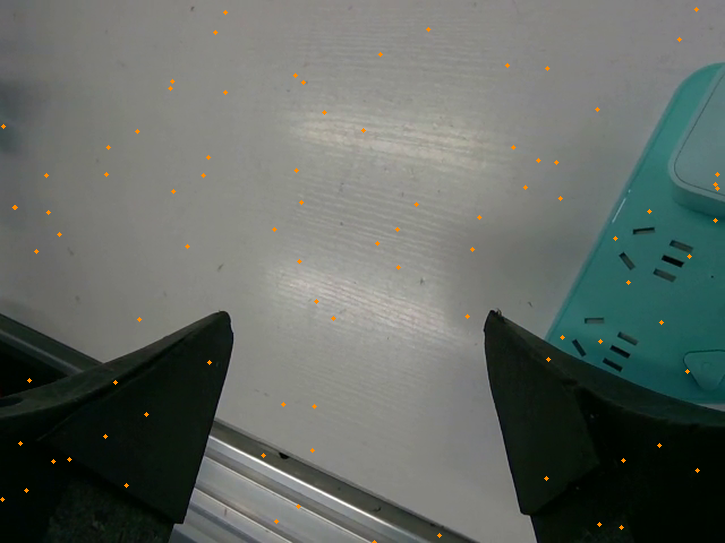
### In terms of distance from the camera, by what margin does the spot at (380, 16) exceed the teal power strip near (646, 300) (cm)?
Looks like 7.1 centimetres.

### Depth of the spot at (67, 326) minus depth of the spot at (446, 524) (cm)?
About 13.0 centimetres further away.

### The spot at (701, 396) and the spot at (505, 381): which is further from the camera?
the spot at (701, 396)

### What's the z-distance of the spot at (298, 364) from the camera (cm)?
28.9 centimetres.

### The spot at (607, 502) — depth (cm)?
It's about 7.1 centimetres away.

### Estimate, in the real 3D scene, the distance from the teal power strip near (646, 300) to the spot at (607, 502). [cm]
Straight line: 13.2 centimetres.

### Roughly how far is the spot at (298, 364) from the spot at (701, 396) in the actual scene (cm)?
My estimate is 21.2 centimetres.

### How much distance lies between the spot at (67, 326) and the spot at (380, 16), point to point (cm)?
My estimate is 36.0 centimetres.

